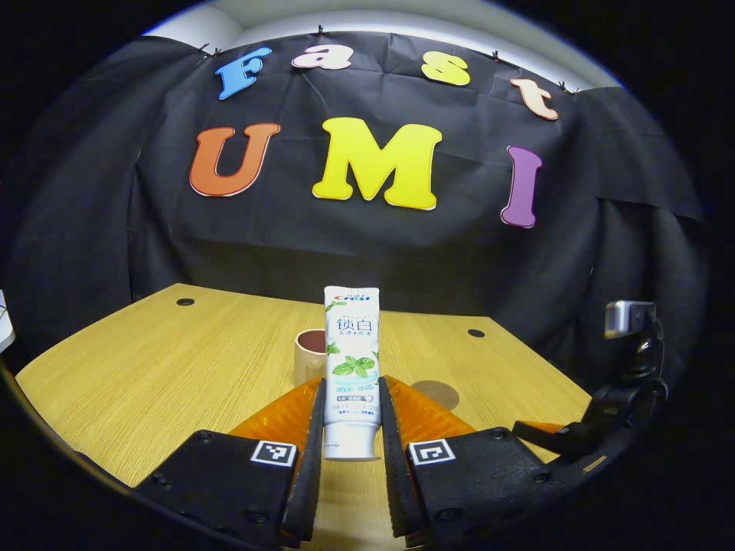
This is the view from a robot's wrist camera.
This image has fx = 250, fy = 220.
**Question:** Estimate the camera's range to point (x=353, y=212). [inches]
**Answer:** 25.2 inches

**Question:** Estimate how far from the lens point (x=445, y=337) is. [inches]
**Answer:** 22.5 inches

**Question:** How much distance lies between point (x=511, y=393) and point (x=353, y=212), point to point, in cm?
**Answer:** 61.2 centimetres

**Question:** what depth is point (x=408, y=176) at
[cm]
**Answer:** 61.7 centimetres

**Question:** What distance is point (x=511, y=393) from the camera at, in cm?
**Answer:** 34.8 centimetres

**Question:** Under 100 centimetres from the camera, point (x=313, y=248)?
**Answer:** yes

